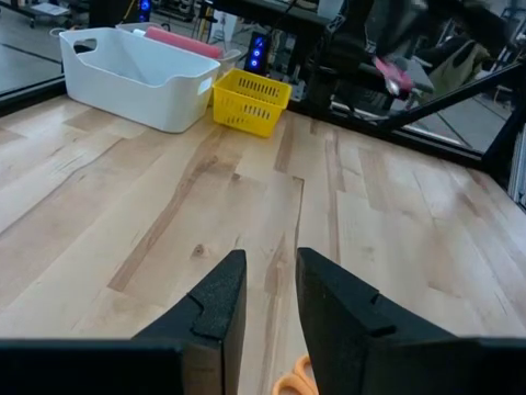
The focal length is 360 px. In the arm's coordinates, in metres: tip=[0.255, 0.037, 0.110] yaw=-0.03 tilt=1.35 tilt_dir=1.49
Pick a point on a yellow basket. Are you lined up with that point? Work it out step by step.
Yellow basket: at (251, 116)
Spot straight below the gripper: below the picture
Offset right in the picture: about 0.031 m
Offset up in the picture: about 0.433 m
Picture right, in the arm's axes = (cos(yaw), sin(yaw)) = (cos(-0.03), sin(-0.03)) = (1.000, -0.030)
Picture up, in the arm's axes = (-sin(yaw), cos(yaw)) = (0.030, 1.000)
Move = offset right * picture right + offset up * picture up = 0.031 * (1.000, -0.030) + 0.433 * (0.030, 1.000) = (0.044, 0.432) m
Goal = tip + move = (0.255, 0.037) + (0.044, 0.432) = (0.299, 0.469) m
Length of the move = sqrt(0.044^2 + 0.432^2) = 0.434 m
Lined up (within 0.02 m)? 0.434 >= 0.02, so no
